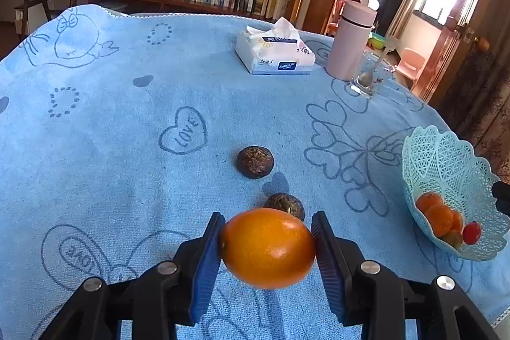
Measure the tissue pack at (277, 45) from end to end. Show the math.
Physical span ~ 13.0 cm
Endpoints: (235, 46), (306, 45)
Span in the image = sqrt((306 - 235)**2 + (46 - 45)**2) = 71 px
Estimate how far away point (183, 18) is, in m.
0.48
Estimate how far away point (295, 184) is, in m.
0.28
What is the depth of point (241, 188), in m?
0.26
